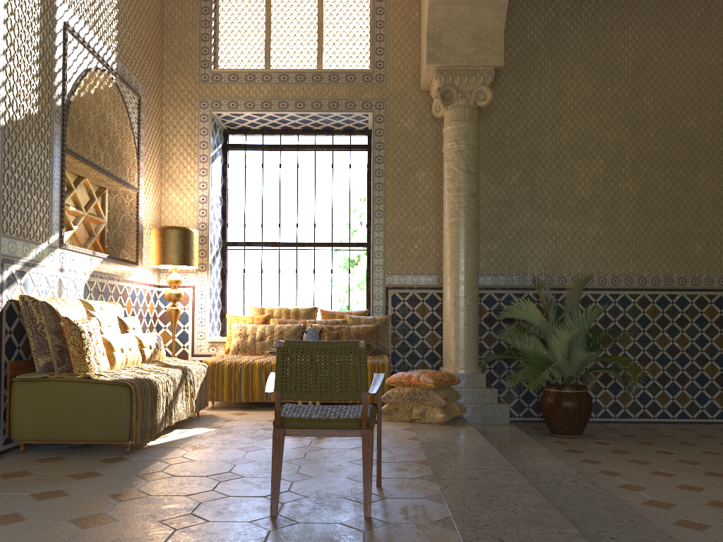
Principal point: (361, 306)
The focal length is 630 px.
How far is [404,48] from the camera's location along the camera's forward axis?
10885 millimetres

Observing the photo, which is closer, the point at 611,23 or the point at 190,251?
the point at 190,251

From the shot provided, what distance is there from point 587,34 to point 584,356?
5909 mm

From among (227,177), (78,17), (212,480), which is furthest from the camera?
(227,177)

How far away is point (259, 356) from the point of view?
32.4ft

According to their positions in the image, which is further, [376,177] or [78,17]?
[376,177]

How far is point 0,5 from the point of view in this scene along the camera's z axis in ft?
20.0

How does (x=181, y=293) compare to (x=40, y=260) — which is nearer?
(x=40, y=260)

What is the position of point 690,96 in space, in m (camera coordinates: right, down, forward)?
(5.70, -3.63, 10.81)

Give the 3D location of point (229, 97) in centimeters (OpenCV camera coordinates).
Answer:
(-231, -364, 1089)

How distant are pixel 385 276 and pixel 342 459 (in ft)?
16.9

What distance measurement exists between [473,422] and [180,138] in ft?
22.6

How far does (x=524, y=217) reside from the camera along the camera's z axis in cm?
1079

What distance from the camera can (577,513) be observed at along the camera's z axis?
5.00 m

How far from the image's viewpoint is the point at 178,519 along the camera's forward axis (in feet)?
13.8

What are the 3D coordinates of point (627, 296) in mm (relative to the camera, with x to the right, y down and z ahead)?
(4564, -169, 10733)

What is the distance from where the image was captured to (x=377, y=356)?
10.0 metres

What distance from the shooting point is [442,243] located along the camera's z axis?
425 inches

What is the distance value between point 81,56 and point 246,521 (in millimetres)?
6477

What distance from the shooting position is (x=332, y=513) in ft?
14.3

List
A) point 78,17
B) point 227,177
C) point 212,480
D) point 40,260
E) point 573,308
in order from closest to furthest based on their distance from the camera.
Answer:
1. point 212,480
2. point 40,260
3. point 78,17
4. point 573,308
5. point 227,177

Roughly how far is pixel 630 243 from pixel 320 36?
6.54 m

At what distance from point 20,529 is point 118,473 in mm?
1455
